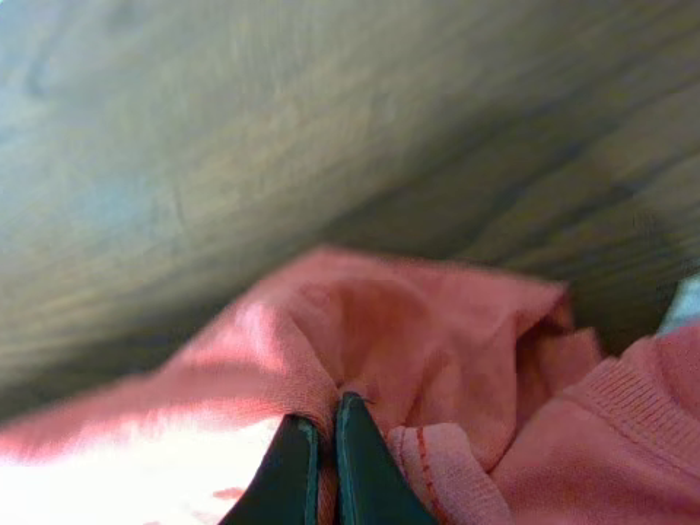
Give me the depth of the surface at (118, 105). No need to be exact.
Maybe 32 centimetres.
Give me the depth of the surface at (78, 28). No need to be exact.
Maybe 34 centimetres.
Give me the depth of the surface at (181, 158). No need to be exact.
Maybe 30 centimetres.
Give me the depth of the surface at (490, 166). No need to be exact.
Maybe 22 centimetres.
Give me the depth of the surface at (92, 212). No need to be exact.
Maybe 33 centimetres.
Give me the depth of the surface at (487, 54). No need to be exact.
Maybe 22 centimetres.
